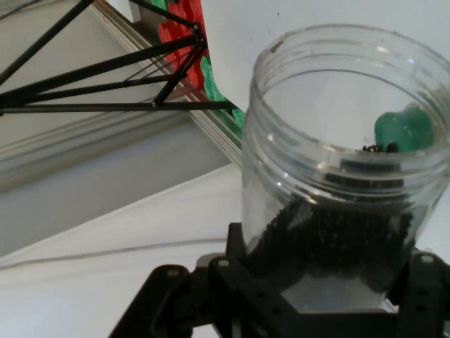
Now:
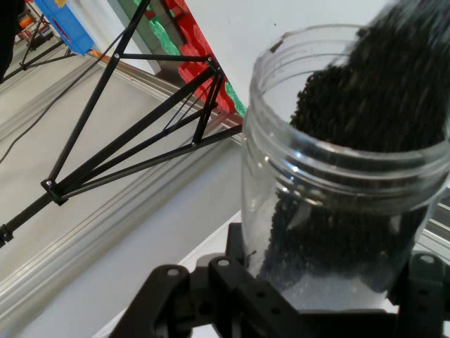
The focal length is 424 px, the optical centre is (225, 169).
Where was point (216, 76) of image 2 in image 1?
[197, 47]
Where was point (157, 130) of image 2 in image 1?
[117, 79]
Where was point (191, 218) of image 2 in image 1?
[125, 177]
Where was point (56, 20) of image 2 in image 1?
out of view
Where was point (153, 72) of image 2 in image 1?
[132, 20]
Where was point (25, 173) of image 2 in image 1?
out of view
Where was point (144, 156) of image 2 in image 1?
[98, 99]
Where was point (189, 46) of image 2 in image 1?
[179, 7]
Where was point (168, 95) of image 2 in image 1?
[137, 48]
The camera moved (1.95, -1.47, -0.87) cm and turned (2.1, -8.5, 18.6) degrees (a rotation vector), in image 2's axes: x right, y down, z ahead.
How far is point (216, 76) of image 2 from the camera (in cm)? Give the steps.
Same point in image 1: (197, 47)
Lens distortion: small
Without the rotation = (197, 47) rotated by (-2.1, 8.5, -18.6) degrees = (224, 69)
Parallax in x = 224 - 216 = 8 px, too small to triangulate
Estimated depth ≈ 95.1 cm
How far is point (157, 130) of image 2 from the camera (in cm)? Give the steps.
Same point in image 1: (117, 79)
Lens distortion: small
Without the rotation = (117, 79) rotated by (-2.1, 8.5, -18.6) degrees = (162, 125)
Parallax in x = 162 - 157 = 5 px, too small to triangulate
Estimated depth ≈ 143.8 cm
